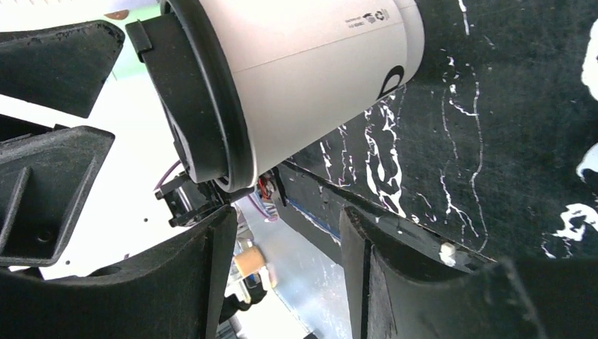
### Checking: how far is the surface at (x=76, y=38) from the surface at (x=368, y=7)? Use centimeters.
The distance is about 14.9 cm.

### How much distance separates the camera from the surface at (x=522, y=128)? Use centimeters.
Close to 14.4 cm.

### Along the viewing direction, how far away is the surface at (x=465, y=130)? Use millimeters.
It's roughly 170 mm from the lens.

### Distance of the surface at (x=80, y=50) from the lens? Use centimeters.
Somewhere near 17.4 cm.

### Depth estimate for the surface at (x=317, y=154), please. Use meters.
About 0.333 m from the camera.

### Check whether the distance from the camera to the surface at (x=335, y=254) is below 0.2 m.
No.

